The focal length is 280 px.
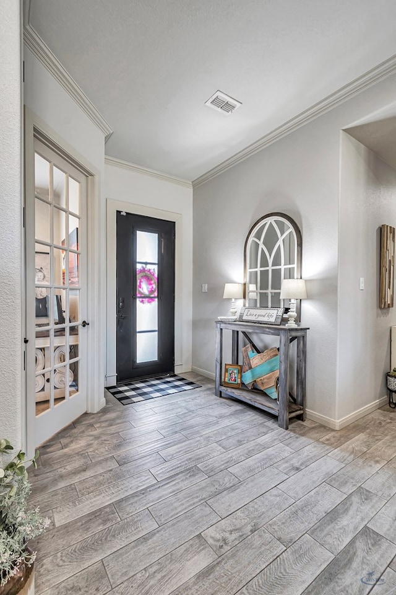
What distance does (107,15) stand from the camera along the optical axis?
173cm

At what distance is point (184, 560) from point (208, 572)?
0.37 ft

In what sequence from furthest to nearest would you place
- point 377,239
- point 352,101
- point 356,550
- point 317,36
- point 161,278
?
point 161,278
point 377,239
point 352,101
point 317,36
point 356,550

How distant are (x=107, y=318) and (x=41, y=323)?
137 cm

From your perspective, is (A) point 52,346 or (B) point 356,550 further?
(A) point 52,346

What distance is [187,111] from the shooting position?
103 inches

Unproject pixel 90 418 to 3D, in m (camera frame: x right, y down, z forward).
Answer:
(-1.00, 1.12, 2.59)

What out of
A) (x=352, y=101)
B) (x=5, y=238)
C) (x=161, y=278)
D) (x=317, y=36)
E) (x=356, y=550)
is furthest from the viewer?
(x=161, y=278)

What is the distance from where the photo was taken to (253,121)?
2.74 meters

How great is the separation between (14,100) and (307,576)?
7.23 feet

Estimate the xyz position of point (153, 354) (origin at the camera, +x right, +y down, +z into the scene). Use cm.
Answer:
(-61, 79, 388)

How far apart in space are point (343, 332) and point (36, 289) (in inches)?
99.4

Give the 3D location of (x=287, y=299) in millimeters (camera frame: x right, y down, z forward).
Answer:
(872, 15, 2740)

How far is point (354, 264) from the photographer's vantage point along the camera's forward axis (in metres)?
2.58

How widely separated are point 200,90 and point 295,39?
799mm

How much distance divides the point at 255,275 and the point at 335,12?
210cm

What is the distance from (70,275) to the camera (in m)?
2.50

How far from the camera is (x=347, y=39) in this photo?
1.85 meters

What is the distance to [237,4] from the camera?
5.42 feet

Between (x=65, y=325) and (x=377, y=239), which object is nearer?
(x=65, y=325)

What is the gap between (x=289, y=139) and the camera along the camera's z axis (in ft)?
9.24

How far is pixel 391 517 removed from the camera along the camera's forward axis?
146 centimetres
